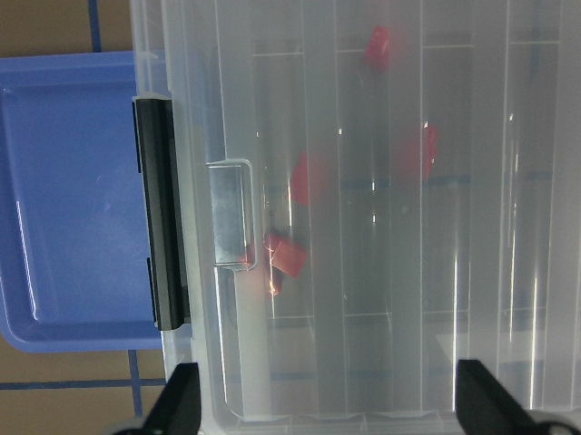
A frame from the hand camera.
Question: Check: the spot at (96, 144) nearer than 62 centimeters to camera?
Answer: Yes.

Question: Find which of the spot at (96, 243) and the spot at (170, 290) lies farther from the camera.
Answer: The spot at (96, 243).

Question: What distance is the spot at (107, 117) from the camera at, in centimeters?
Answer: Around 47.0 centimeters.

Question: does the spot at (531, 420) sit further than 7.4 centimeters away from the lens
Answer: Yes.

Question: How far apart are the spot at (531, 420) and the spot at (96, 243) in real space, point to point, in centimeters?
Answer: Around 48.0 centimeters.

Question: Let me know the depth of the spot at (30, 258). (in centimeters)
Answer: Around 49.5 centimeters.

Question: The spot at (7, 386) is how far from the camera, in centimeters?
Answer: Around 52.4 centimeters.

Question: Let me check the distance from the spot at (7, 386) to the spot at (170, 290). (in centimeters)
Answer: Around 37.1 centimeters.

